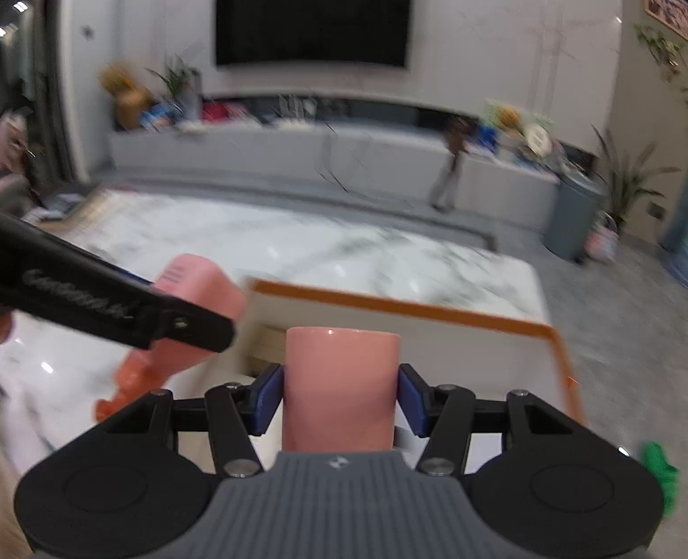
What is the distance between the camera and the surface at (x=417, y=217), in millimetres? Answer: 1614 millimetres.
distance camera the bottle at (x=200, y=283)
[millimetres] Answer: 154 millimetres.
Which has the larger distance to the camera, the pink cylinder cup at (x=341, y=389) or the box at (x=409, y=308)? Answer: The box.
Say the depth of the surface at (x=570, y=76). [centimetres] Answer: 125.6 centimetres.
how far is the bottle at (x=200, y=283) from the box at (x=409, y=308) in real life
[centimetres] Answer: 19.0 centimetres.
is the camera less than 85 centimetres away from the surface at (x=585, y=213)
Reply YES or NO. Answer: NO.
